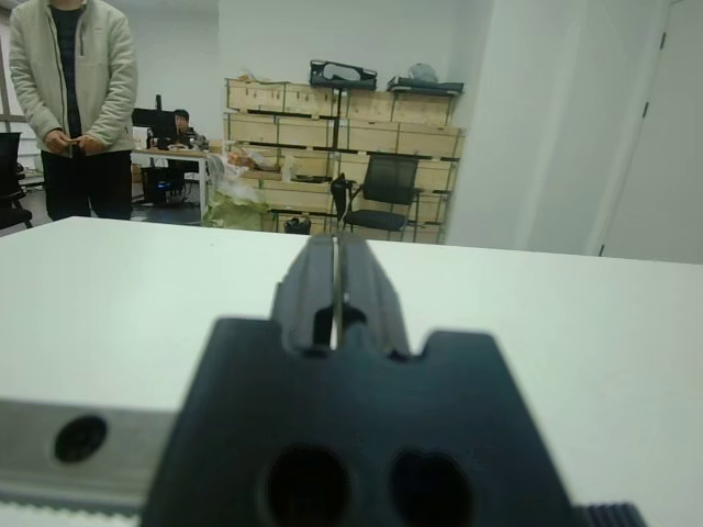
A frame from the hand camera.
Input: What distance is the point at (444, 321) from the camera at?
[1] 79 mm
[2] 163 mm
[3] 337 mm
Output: 3
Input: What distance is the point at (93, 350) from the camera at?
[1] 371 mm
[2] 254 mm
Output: 2
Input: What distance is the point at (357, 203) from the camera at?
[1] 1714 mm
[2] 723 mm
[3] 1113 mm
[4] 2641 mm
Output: 4
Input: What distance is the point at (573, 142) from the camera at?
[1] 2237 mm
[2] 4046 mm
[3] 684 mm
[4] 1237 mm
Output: 1
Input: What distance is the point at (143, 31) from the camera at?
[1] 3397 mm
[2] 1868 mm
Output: 1
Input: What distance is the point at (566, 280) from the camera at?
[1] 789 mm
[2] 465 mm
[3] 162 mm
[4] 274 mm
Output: 2
